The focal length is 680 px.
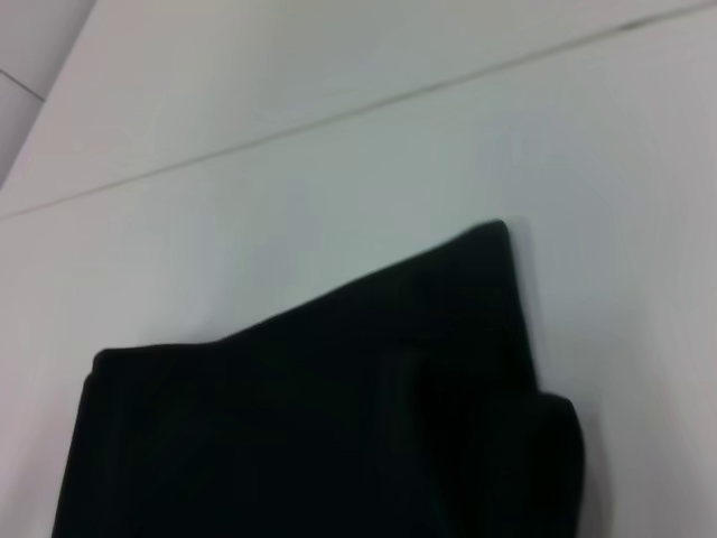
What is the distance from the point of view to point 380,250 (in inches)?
13.82

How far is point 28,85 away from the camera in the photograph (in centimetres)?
81.5

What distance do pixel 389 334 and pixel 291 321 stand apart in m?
0.07

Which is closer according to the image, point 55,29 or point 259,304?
point 259,304

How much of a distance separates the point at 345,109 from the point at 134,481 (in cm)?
24.9

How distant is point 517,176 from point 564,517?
0.510 feet

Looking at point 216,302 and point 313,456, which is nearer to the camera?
point 313,456

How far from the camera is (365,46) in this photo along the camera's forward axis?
45.0 cm

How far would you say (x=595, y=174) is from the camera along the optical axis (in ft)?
0.96

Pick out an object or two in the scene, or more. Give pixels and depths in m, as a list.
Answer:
- shirt [335, 426]: 0.300 m

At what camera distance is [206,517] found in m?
0.32

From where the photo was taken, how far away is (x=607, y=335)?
25.7cm

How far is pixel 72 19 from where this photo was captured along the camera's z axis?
0.85 meters

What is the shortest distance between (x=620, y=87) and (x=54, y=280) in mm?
464

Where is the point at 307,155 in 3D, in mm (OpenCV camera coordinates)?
(-37, -74, 432)

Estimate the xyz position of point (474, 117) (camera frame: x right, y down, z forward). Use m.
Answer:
(0.057, -0.080, 0.356)

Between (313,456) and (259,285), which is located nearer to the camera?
(313,456)

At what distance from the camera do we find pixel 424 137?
0.37m
